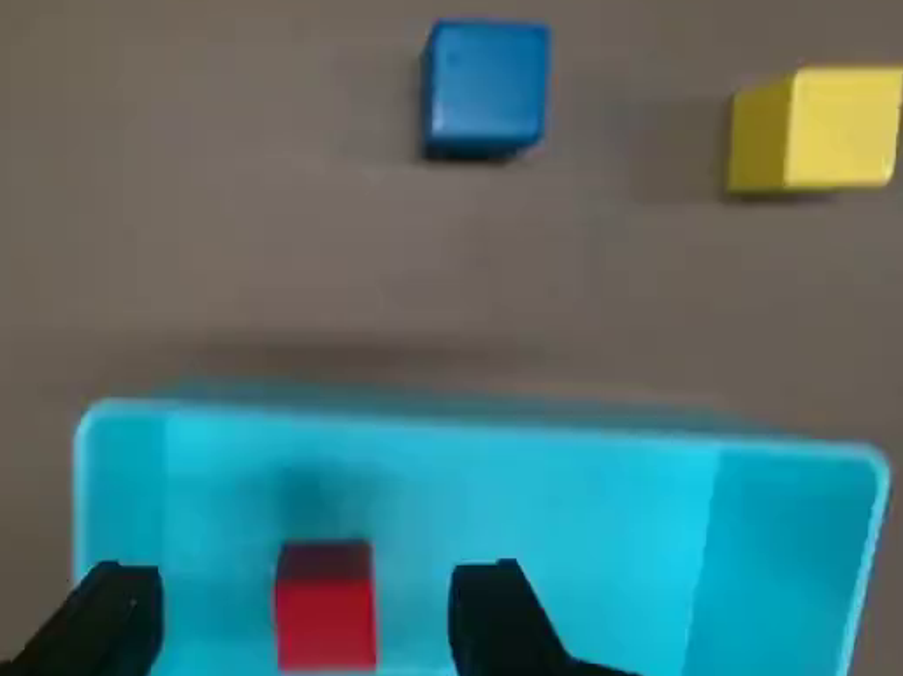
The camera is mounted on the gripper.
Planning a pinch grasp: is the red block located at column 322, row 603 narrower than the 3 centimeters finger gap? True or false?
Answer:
False
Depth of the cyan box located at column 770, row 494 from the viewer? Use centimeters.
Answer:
Around 32.9 centimeters
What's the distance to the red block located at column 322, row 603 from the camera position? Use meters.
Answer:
Around 0.318 meters
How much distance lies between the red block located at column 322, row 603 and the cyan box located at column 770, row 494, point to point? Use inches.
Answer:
Around 8.8 inches
